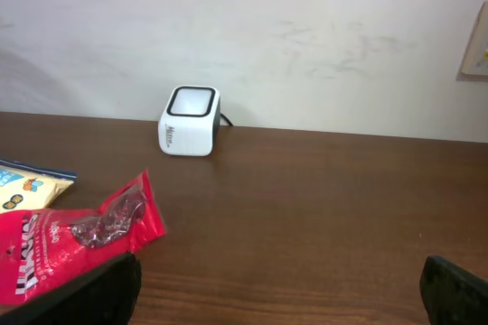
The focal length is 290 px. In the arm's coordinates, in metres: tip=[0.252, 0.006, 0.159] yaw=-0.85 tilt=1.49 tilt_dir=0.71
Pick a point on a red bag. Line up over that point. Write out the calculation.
Red bag: pixel (74, 239)
Going straight down, the gripper lands: below the image
Error right in the image ≈ -0.187 m
Error up in the image ≈ 0.138 m
Image right, in the arm's axes = (cos(yaw), sin(yaw)) = (cos(-0.85), sin(-0.85)) = (0.660, -0.751)
Image up, in the arm's axes = (-sin(yaw), cos(yaw)) = (0.751, 0.660)
Move = error right * image right + error up * image up = -0.187 * (0.660, -0.751) + 0.138 * (0.751, 0.660) = (-0.020, 0.232) m
Target = tip + move = (0.252, 0.006) + (-0.020, 0.232) = (0.232, 0.238) m
Length of the move = sqrt((-0.020)^2 + 0.232^2) = 0.233 m
Lined up before moving (within 0.02 m)? 0.233 >= 0.02, so no
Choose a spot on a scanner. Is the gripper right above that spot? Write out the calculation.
Scanner: pixel (189, 121)
Going straight down, the gripper lands: below the image
Error right in the image ≈ -0.142 m
Error up in the image ≈ 0.383 m
Image right, in the arm's axes = (cos(yaw), sin(yaw)) = (cos(-0.85), sin(-0.85)) = (0.660, -0.751)
Image up, in the arm's axes = (-sin(yaw), cos(yaw)) = (0.751, 0.660)
Move = error right * image right + error up * image up = -0.142 * (0.660, -0.751) + 0.383 * (0.751, 0.660) = (0.194, 0.359) m
Target = tip + move = (0.252, 0.006) + (0.194, 0.359) = (0.446, 0.365) m
Length of the move = sqrt(0.194^2 + 0.359^2) = 0.408 m
Lined up (within 0.02 m)? 0.408 >= 0.02, so no
